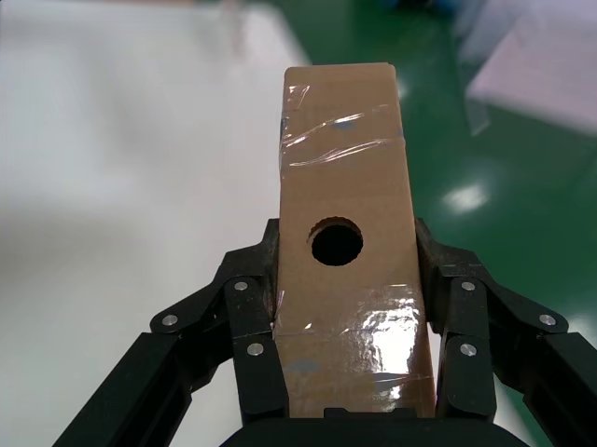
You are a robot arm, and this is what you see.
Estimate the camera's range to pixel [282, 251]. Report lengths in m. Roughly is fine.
0.15 meters
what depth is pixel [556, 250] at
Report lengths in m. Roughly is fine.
0.61 meters
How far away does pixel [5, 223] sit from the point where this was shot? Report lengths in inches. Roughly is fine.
21 inches
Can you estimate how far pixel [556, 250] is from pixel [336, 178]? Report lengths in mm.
596 millimeters
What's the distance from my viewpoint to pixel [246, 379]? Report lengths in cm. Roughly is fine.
9 centimeters
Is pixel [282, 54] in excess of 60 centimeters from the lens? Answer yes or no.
yes
